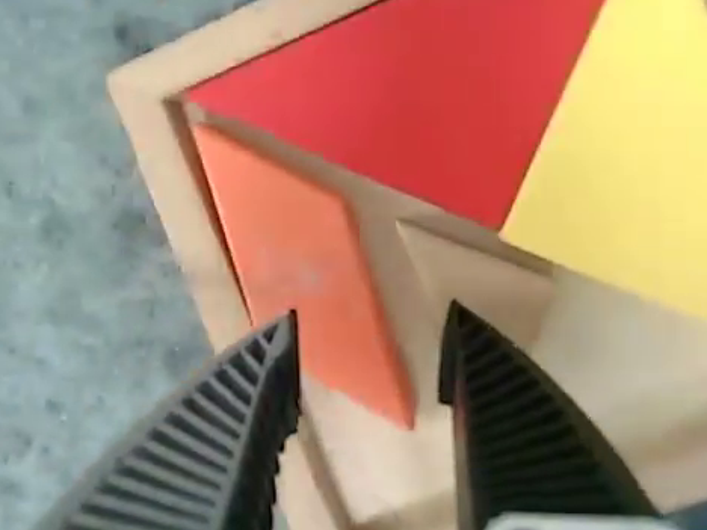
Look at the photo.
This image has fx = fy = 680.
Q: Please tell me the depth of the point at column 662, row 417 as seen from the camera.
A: 13.9 cm
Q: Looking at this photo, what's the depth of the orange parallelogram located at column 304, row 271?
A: 14.4 cm
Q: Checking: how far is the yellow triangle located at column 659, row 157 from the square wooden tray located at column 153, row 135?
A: 10.3 cm
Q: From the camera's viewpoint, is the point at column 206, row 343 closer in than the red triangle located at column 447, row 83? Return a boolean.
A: False
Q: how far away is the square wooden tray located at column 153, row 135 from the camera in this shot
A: 14.6 cm
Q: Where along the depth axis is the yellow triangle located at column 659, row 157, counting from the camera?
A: 13.0 cm
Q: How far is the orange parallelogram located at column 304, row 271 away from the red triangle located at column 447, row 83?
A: 4.8 cm
